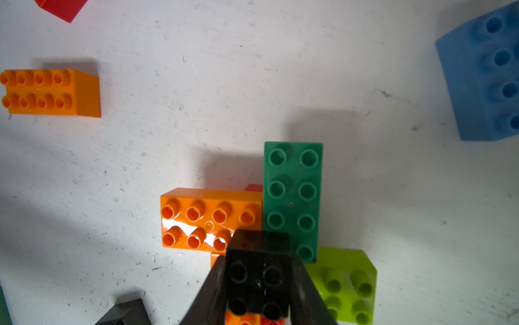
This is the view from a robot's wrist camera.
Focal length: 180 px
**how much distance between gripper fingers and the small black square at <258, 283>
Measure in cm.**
~1.1 centimetres

